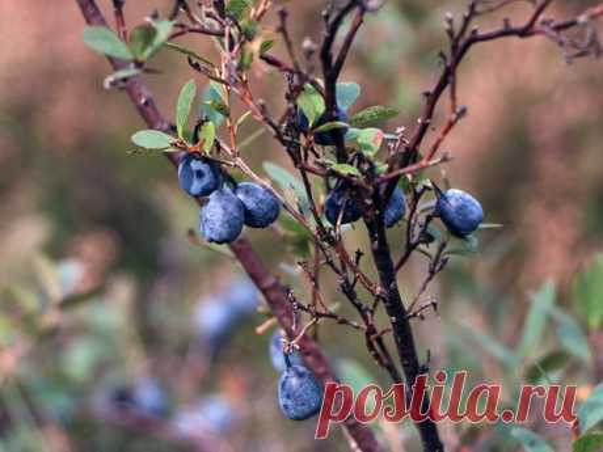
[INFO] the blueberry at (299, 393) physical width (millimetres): 9
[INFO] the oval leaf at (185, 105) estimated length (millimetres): 12
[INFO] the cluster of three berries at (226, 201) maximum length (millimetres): 21
